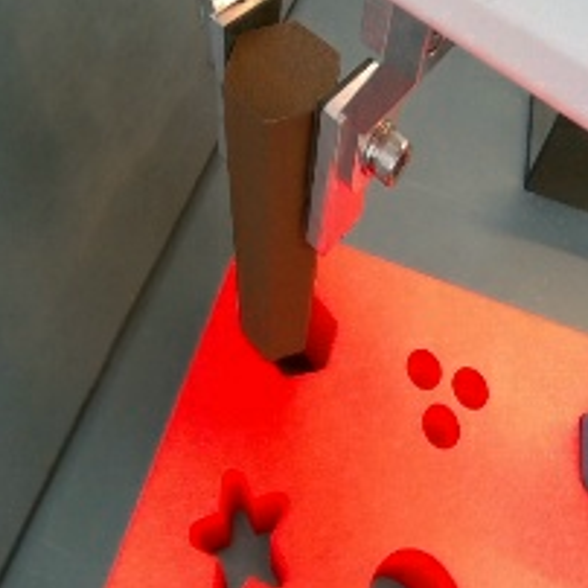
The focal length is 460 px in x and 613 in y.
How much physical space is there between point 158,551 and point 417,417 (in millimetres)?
112

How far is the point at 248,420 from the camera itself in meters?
0.194

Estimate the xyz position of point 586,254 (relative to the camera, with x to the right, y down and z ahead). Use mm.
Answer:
(185, -19, 303)

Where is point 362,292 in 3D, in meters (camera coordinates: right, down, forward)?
(0.032, -0.001, 0.223)

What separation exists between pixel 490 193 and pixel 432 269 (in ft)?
0.225

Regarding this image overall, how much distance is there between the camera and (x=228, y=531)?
20.3 cm

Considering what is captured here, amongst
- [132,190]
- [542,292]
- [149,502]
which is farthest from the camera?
[542,292]

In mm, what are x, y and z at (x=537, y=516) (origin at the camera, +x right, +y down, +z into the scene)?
(93, 64, 184)

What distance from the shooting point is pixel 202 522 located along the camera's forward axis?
179mm

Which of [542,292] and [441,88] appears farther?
[441,88]

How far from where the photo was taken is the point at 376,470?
0.188m

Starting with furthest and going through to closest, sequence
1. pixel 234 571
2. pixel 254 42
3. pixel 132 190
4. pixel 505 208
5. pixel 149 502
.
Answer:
pixel 505 208, pixel 132 190, pixel 234 571, pixel 149 502, pixel 254 42

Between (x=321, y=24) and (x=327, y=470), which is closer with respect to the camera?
(x=327, y=470)

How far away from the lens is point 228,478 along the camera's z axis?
0.188 meters

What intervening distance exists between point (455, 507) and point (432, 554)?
1.7cm

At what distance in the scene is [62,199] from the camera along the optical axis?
0.237 meters

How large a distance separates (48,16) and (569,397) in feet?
0.972

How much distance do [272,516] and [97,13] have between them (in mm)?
234

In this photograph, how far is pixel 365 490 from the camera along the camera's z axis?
0.606 feet

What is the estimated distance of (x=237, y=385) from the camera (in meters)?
0.200

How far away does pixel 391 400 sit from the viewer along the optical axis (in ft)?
0.660

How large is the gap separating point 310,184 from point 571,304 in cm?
22.7

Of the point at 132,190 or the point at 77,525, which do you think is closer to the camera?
the point at 77,525
